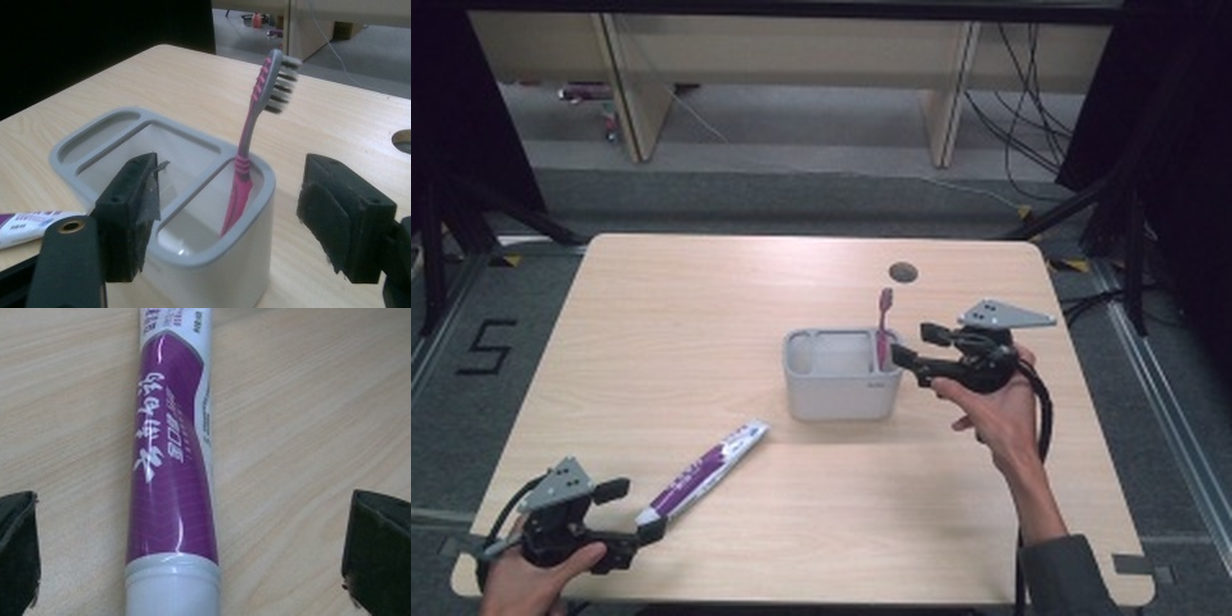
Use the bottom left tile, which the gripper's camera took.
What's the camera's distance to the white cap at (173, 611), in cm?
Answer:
It's 10.7 cm away.
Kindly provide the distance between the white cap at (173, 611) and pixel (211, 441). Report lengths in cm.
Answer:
Estimated: 9.5 cm.
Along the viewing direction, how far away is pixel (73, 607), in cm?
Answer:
The camera is 12.2 cm from pixel (73, 607).
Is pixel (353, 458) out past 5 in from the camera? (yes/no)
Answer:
yes
